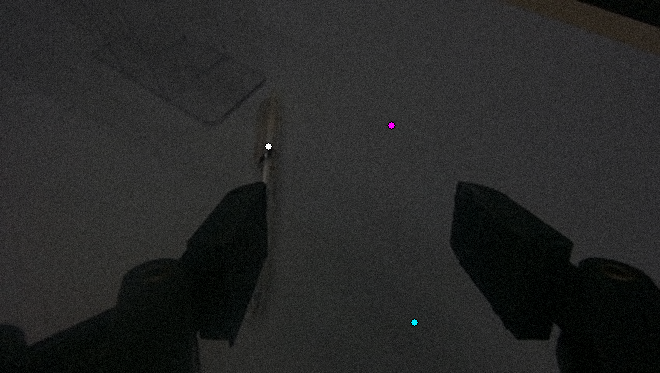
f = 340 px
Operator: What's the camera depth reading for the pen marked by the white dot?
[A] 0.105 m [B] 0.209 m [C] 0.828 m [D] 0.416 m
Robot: B
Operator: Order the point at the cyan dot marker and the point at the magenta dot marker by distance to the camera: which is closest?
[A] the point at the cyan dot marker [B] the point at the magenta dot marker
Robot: A
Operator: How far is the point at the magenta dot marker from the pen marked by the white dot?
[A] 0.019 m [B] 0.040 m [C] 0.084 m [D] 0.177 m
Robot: C
